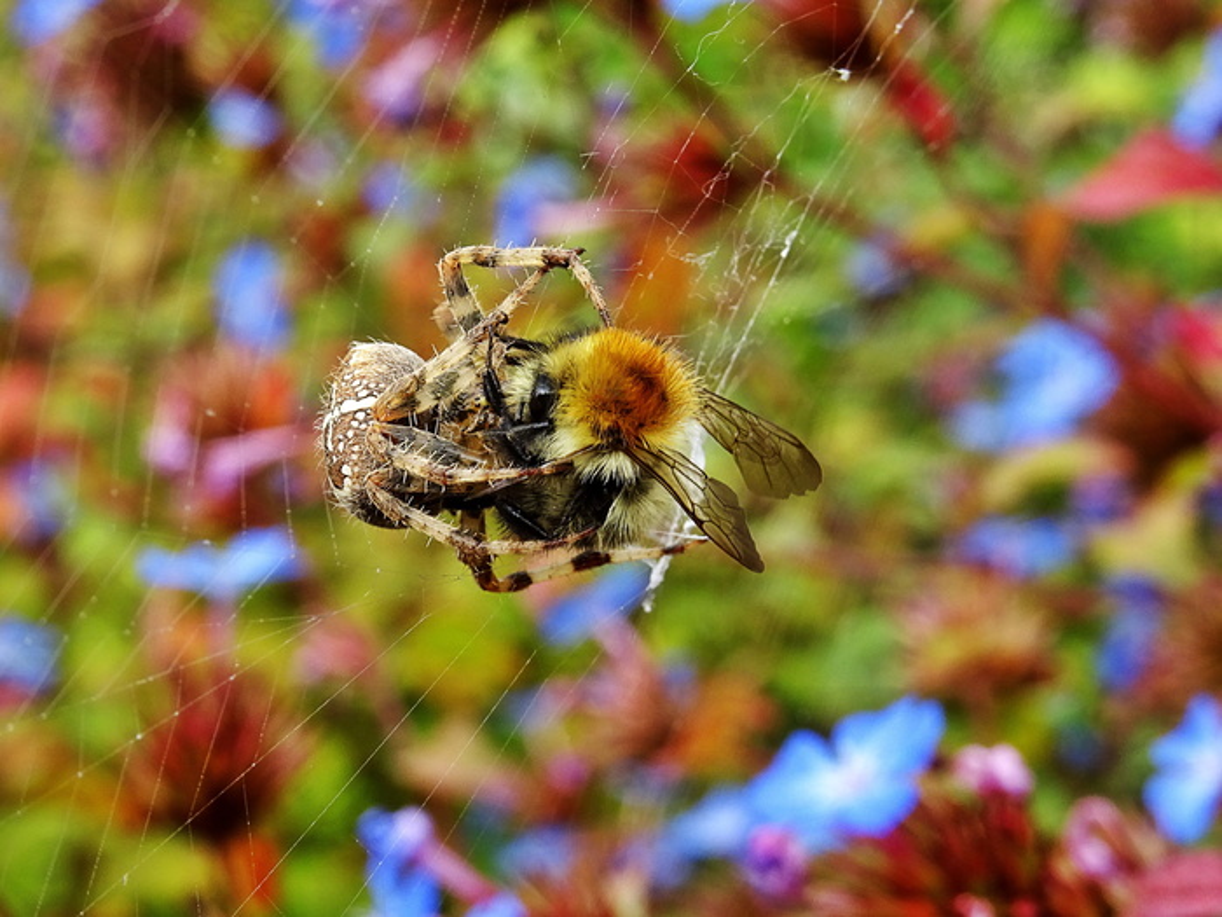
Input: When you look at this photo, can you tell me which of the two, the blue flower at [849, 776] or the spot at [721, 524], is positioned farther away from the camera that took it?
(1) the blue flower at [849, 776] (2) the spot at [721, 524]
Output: 1
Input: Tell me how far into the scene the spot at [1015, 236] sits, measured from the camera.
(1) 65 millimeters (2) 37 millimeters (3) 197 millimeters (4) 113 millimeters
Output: 3
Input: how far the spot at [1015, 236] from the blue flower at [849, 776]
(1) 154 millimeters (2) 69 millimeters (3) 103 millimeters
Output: 2
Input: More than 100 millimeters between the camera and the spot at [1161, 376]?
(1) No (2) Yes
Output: 2
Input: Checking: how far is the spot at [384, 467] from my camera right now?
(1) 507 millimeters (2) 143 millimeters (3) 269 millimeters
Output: 2
